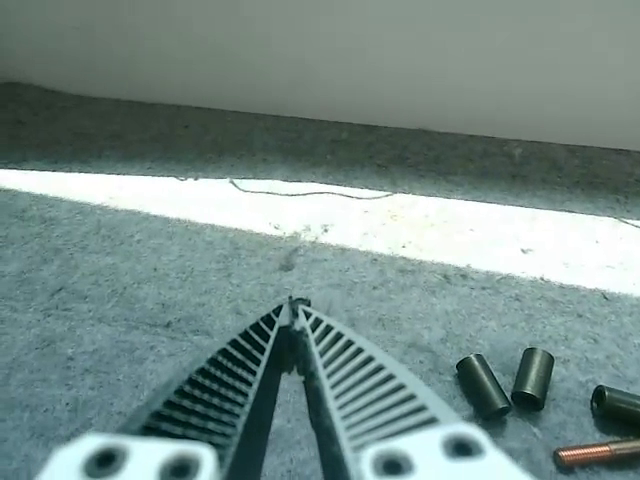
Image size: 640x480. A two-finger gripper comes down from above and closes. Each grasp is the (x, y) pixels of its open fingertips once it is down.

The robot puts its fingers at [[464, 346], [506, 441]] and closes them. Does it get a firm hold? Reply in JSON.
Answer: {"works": true}

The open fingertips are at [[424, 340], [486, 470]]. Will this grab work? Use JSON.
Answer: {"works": false, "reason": "misses"}

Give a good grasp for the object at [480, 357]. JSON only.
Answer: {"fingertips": [[465, 334], [500, 459]]}

